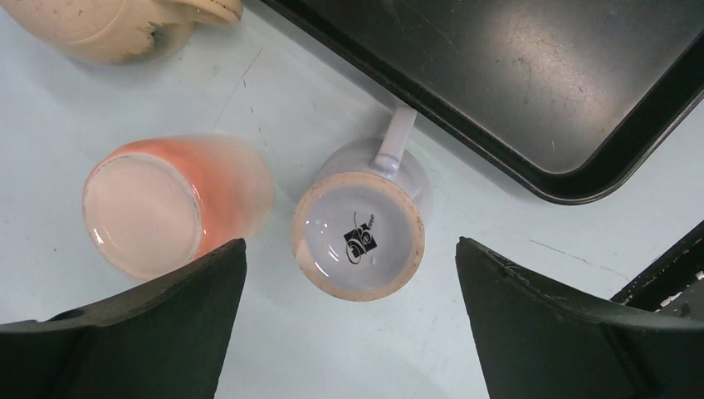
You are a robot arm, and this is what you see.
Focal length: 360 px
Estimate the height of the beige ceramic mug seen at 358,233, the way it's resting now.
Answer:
about 3.8 inches
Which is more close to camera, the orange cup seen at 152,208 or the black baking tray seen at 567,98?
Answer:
the orange cup
